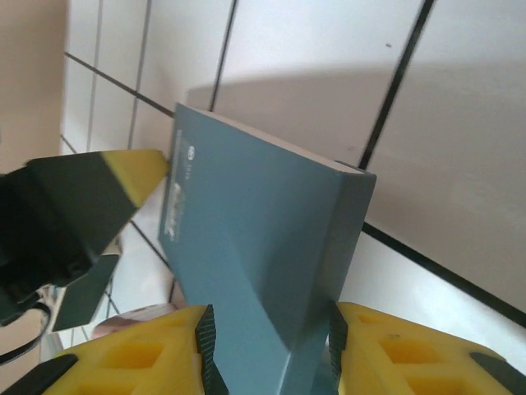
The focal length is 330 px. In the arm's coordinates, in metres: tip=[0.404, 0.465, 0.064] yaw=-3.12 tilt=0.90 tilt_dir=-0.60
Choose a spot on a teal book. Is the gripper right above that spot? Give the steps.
Teal book: pixel (263, 248)
Spot straight below the gripper: (279, 317)
Offset right in the picture ≈ -0.009 m
Offset up in the picture ≈ 0.019 m
Picture right, in the arm's axes = (cos(yaw), sin(yaw)) = (cos(-3.12), sin(-3.12)) = (-1.000, -0.022)
Picture up, in the arm's axes = (-sin(yaw), cos(yaw)) = (0.022, -1.000)
Move = offset right · picture right + offset up · picture up = -0.009 · (-1.000, -0.022) + 0.019 · (0.022, -1.000) = (0.009, -0.019) m
Goal = tip + move = (0.404, 0.465) + (0.009, -0.019) = (0.413, 0.446) m
Distance to move = √(0.009² + (-0.019)²) = 0.021 m
Lined up (within 0.02 m)? 0.021 ≥ 0.02, so no
